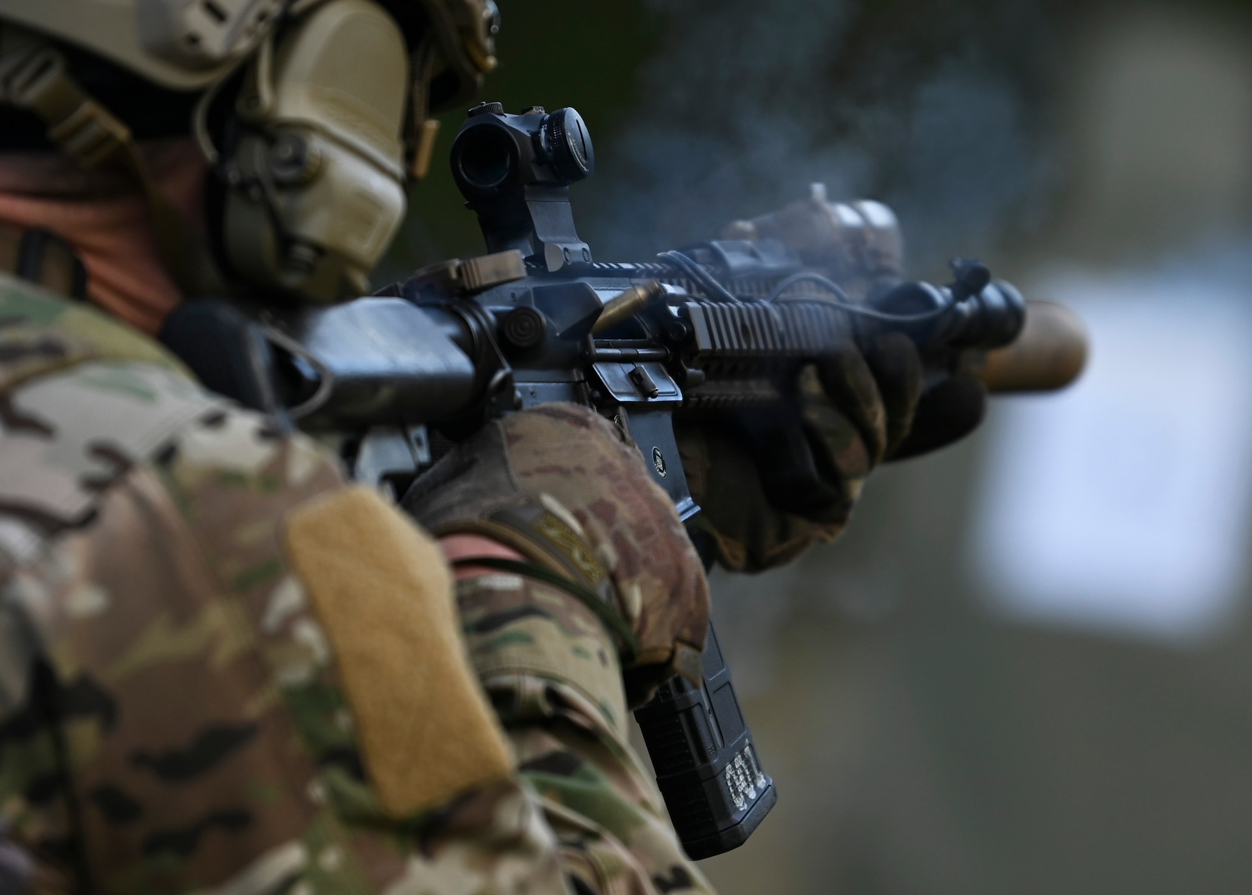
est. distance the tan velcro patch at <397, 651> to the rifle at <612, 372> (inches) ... 17.6
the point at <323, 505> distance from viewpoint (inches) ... 32.7
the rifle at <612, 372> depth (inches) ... 49.0
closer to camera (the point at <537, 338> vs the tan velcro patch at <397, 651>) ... tan velcro patch at <397, 651>
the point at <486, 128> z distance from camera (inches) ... 50.0
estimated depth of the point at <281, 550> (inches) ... 32.3
